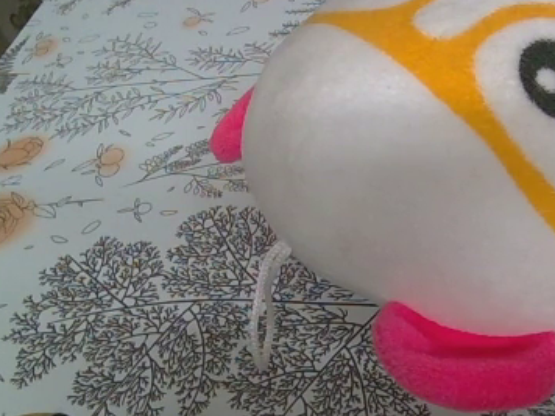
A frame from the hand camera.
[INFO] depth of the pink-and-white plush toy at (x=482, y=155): 0.118 m
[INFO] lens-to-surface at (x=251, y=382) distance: 0.181 m
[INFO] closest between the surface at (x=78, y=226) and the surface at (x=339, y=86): the surface at (x=339, y=86)
